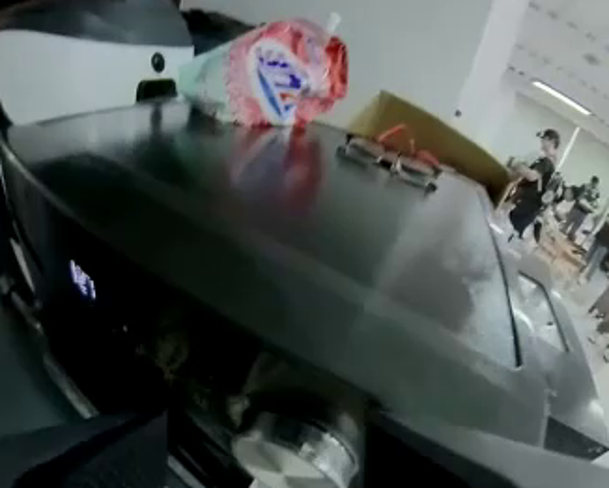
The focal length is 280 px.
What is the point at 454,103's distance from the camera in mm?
1271

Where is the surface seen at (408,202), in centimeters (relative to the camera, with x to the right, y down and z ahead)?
(8.3, -3.4, 22.5)

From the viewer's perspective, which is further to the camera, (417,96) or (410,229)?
(417,96)

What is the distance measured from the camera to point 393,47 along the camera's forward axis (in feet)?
4.085

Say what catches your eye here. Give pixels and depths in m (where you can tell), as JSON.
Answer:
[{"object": "dial", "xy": [297, 455], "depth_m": 0.108}, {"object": "washing machine", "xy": [279, 236]}, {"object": "red-and-white bag", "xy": [279, 73], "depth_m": 0.424}, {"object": "small display", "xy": [83, 281]}]

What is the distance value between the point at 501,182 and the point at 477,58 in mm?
681

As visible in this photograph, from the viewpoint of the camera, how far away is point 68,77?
1.377 feet

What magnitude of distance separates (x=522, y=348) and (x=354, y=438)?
4.85 inches

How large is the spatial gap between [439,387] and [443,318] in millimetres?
33

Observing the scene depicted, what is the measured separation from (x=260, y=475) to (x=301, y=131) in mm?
478

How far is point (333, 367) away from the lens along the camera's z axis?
0.112 m

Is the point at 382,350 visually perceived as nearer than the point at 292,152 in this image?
Yes

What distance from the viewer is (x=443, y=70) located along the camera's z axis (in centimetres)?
121.6

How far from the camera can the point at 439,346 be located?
14.4cm

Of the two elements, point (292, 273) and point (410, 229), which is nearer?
point (292, 273)

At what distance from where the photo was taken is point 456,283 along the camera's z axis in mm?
152

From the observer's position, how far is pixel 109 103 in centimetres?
50.6

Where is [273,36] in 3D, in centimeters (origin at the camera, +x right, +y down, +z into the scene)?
(-4.1, -33.5, 40.6)
